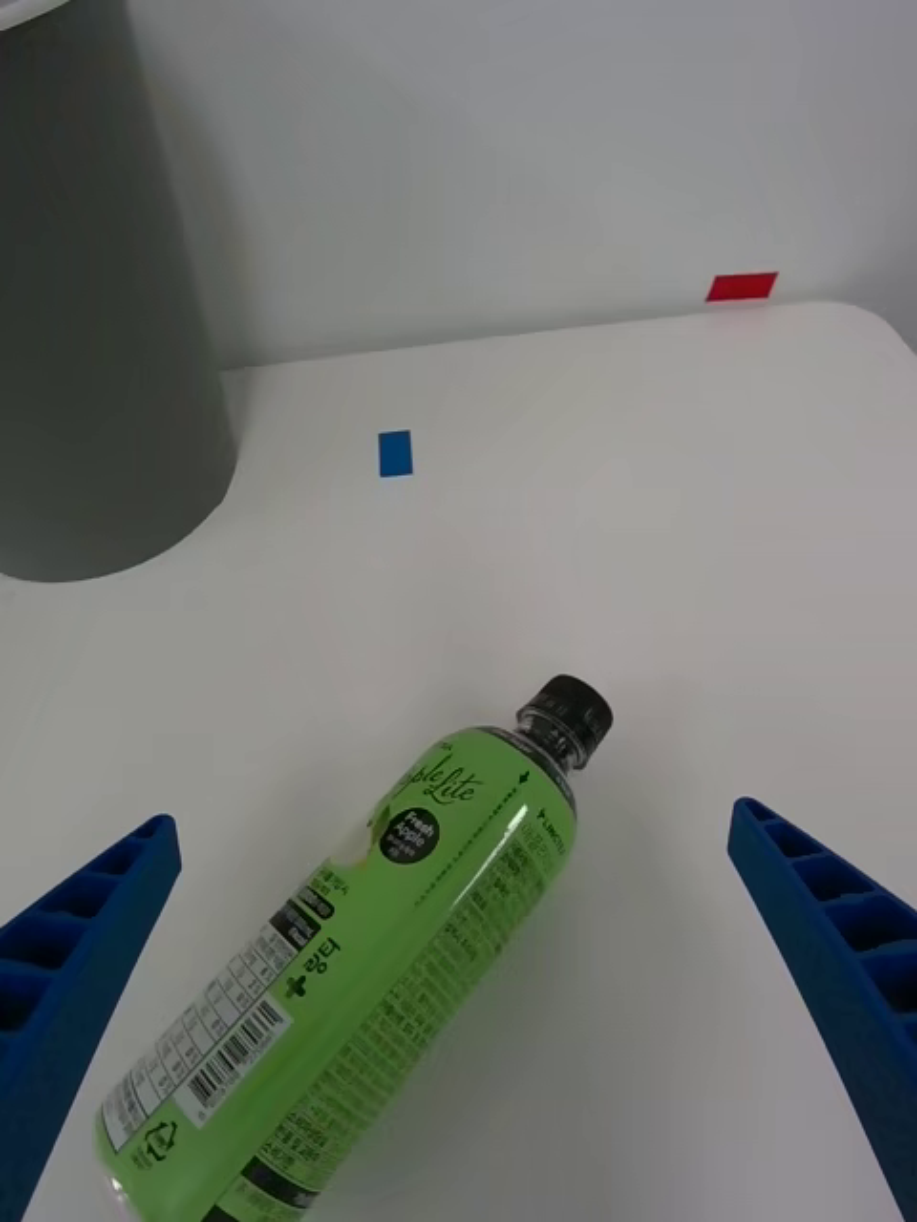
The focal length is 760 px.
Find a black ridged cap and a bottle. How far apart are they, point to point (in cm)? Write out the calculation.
Black ridged cap: at (574, 707), depth ≈ 28.0 cm
Bottle: at (258, 1093), depth ≈ 19.8 cm
Gap in the image plane ≈ 13.4 cm
Depth gap = 28.0 - 19.8 = 8.2 cm
Total distance = √(gap in the image plane² + depth gap²) = √(13.4² + 8.2²) = 15.7 cm
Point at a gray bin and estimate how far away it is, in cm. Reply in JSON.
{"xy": [113, 417], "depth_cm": 32.9}
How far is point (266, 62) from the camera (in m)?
0.368
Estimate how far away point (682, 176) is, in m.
0.438
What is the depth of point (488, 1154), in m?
0.237
